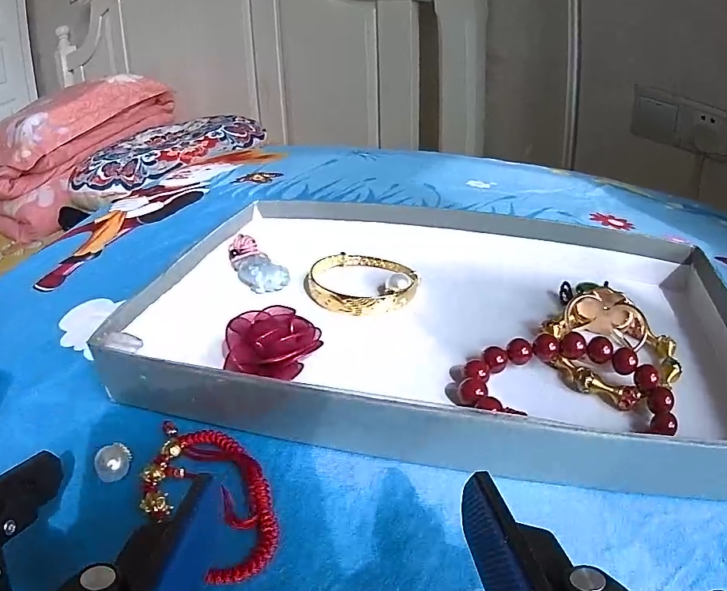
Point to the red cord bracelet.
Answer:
(236,498)

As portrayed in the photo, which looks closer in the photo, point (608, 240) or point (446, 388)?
point (446, 388)

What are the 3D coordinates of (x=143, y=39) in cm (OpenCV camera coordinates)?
(-61.0, -75.9, 116.3)

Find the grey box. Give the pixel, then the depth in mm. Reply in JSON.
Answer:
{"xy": [418, 427], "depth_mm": 151}

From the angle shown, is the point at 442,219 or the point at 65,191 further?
the point at 65,191

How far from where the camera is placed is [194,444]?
0.564 feet

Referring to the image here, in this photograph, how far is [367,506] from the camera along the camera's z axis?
150 mm

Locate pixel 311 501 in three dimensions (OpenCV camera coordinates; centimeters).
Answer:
(-1.7, 6.8, 15.2)

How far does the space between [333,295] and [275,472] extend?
0.103 metres

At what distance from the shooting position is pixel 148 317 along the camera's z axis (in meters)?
0.218

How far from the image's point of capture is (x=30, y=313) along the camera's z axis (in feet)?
0.911

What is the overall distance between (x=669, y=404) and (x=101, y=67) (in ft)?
5.652

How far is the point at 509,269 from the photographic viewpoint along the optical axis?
27.8 centimetres

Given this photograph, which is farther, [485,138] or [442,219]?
[485,138]

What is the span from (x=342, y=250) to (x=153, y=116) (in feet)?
3.593

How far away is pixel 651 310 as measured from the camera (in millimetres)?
244

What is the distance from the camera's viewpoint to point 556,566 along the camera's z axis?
0.075 m

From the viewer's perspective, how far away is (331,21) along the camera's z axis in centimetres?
86.6

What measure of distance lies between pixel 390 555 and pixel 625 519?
83 millimetres
